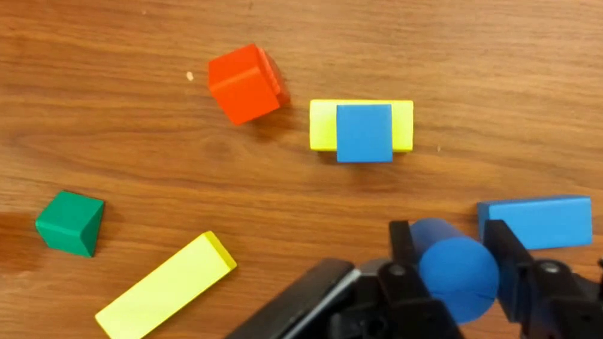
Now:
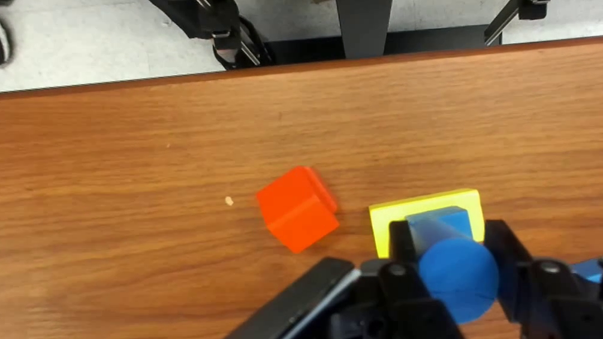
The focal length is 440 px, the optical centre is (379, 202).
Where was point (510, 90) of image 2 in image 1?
[468, 23]
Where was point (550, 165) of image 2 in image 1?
[493, 102]
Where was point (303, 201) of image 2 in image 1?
[245, 70]
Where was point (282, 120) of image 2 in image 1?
[252, 10]
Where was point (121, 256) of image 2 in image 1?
[83, 107]
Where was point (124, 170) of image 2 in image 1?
[100, 29]
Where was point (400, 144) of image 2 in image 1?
[356, 54]
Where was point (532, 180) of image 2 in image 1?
[473, 112]
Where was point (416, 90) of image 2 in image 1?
[381, 6]
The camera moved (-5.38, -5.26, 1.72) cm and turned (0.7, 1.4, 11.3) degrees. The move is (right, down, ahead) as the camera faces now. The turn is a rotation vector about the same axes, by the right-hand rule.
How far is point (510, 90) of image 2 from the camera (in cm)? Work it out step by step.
In image 1: (468, 23)
Lens distortion: small
Corrected for the turn = (468, 23) rotated by (-0.7, -1.4, -11.3) degrees = (421, 17)
Shift in x = 421 − 510 = -89 px
Pixels from centre = 421 − 379 = 42 px
Depth = (focal length × move right − pixels from centre × move ahead) ÷ shift = (440 × (-5.38) − 42 × 1.72) ÷ (-89) = (-2367.2 − 72.24) ÷ (-89) = -2439.44 ÷ (-89) = 27.4 cm
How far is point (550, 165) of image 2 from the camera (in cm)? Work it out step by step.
In image 1: (493, 102)
Lens distortion: small
Corrected for the turn = (493, 102) rotated by (-0.7, -1.4, -11.3) degrees = (460, 89)
Shift in x = 460 − 550 = -90 px
Pixels from centre = 460 − 379 = 81 px
Depth = (focal length × move right − pixels from centre × move ahead) ÷ shift = (440 × (-5.38) − 81 × 1.72) ÷ (-90) = (-2367.2 − 139.32) ÷ (-90) = -2506.52 ÷ (-90) = 27.9 cm
